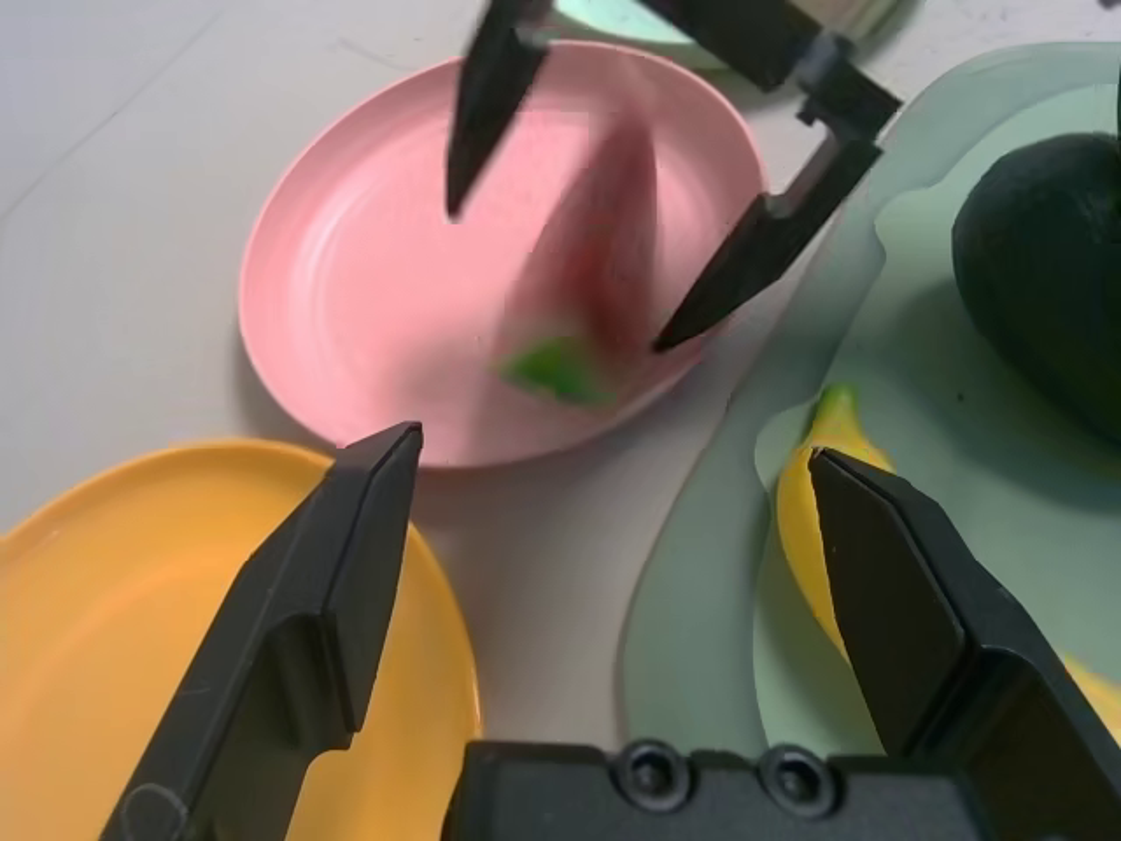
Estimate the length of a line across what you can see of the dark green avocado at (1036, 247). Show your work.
Real size ≈ 6.6 cm
Endpoints: (1036, 142), (1036, 388)
Size in pixels = 388 − 142 = 246 px
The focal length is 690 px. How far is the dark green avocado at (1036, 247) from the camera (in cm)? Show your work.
Distance from the camera = focal length × real size ÷ size in pixels = 690 × 6.6 ÷ 246 = 18.5 cm
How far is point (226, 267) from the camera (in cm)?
29.7
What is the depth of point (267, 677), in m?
0.075
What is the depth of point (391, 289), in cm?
27.0
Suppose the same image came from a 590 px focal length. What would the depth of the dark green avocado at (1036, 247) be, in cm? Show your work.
Distance from the camera = focal length × real size ÷ size in pixels = 590 × 6.6 ÷ 246 = 15.8 cm
